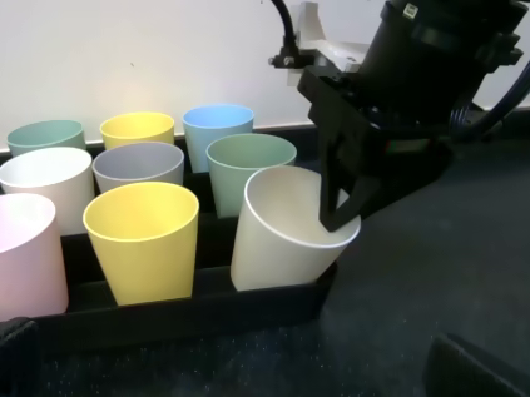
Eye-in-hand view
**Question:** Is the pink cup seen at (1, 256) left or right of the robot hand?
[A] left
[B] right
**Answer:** [A]

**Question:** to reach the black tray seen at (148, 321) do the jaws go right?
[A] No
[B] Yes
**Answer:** [A]

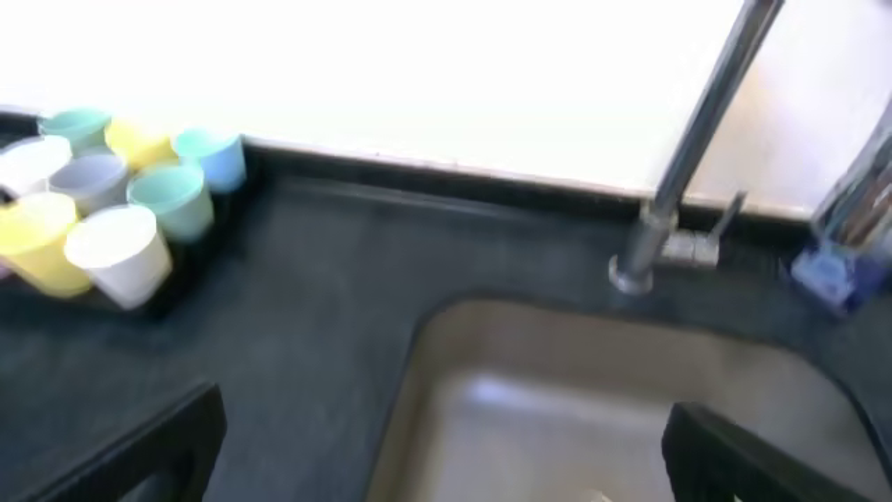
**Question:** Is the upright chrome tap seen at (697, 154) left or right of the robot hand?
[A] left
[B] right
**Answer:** [B]

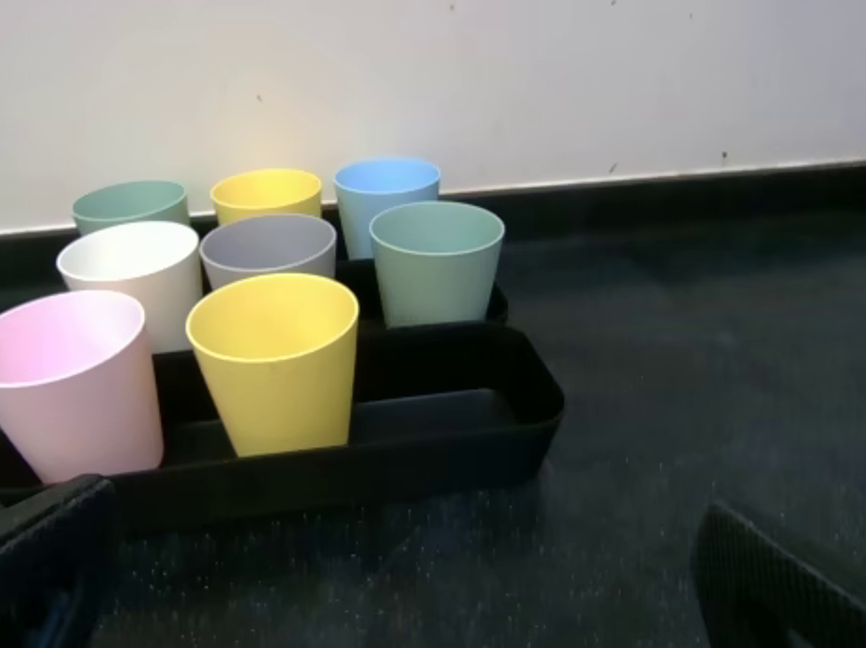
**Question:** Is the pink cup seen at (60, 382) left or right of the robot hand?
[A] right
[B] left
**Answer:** [B]

